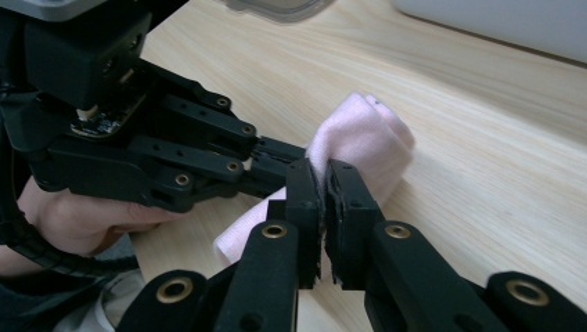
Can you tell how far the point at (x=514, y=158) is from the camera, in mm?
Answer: roughly 143mm
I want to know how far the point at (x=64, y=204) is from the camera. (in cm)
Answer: roughly 14.4cm
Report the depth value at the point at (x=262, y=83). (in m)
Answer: roughly 0.251m
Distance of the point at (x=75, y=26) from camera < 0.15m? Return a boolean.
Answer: true
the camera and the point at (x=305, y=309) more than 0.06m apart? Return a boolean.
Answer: true
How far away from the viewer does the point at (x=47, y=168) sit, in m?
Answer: roughly 0.123m
